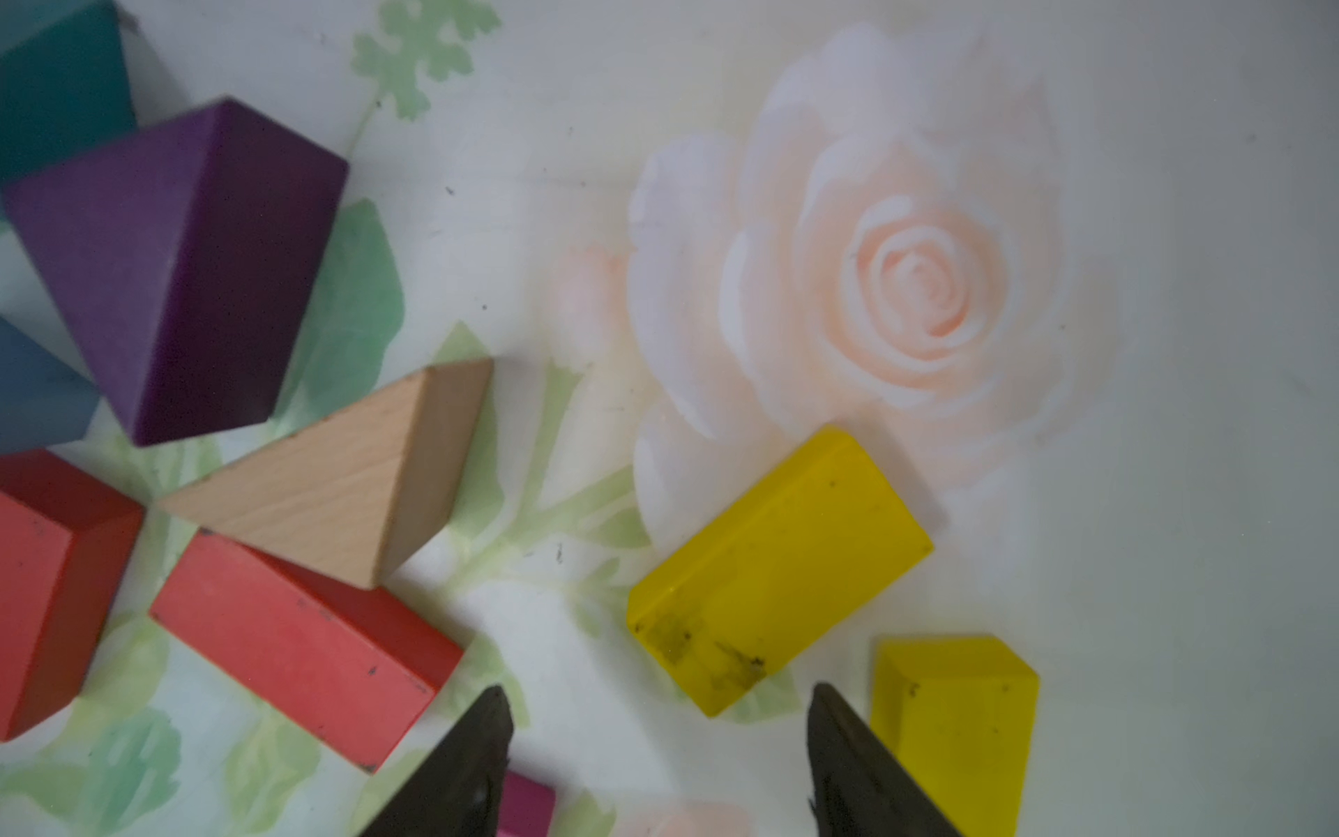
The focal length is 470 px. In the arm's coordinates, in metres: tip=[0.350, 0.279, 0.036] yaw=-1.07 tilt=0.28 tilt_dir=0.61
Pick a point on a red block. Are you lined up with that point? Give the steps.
Red block: at (318, 643)
Where the gripper would land: (661, 671)
Gap right in the image ≈ -0.077 m
Gap up in the image ≈ 0.005 m
Image right, in the arm's axes = (cos(yaw), sin(yaw)) = (cos(-1.07), sin(-1.07)) = (0.480, -0.877)
Image up, in the arm's axes = (-sin(yaw), cos(yaw)) = (0.877, 0.480)
Move = gap right × image right + gap up × image up = -0.077 × (0.480, -0.877) + 0.005 × (0.877, 0.480) = (-0.033, 0.070) m
Goal = tip + move = (0.350, 0.279) + (-0.033, 0.070) = (0.317, 0.349) m
Length of the move = √((-0.033)² + 0.070²) = 0.077 m
Lined up (within 0.02 m)? 0.077 ≥ 0.02, so no
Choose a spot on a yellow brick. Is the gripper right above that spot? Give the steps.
Yellow brick: at (955, 687)
Where the gripper would land: (661, 671)
Gap right in the image ≈ 0.065 m
Gap up in the image ≈ -0.002 m
Image right, in the arm's axes = (cos(yaw), sin(yaw)) = (cos(-1.07), sin(-1.07)) = (0.480, -0.877)
Image up, in the arm's axes = (-sin(yaw), cos(yaw)) = (0.877, 0.480)
Move = gap right × image right + gap up × image up = 0.065 × (0.480, -0.877) + (-0.002) × (0.877, 0.480) = (0.029, -0.058) m
Goal = tip + move = (0.350, 0.279) + (0.029, -0.058) = (0.379, 0.221) m
Length of the move = √(0.029² + (-0.058)²) = 0.065 m
Lined up (within 0.02 m)? 0.065 ≥ 0.02, so no
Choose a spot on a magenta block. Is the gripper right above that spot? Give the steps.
Magenta block: at (527, 797)
Where the gripper would land: (661, 671)
Gap right in the image ≈ -0.035 m
Gap up in the image ≈ -0.040 m
Image right, in the arm's axes = (cos(yaw), sin(yaw)) = (cos(-1.07), sin(-1.07)) = (0.480, -0.877)
Image up, in the arm's axes = (-sin(yaw), cos(yaw)) = (0.877, 0.480)
Move = gap right × image right + gap up × image up = -0.035 × (0.480, -0.877) + (-0.040) × (0.877, 0.480) = (-0.052, 0.011) m
Goal = tip + move = (0.350, 0.279) + (-0.052, 0.011) = (0.298, 0.290) m
Length of the move = √((-0.052)² + 0.011²) = 0.053 m
Lined up (within 0.02 m)? 0.053 ≥ 0.02, so no
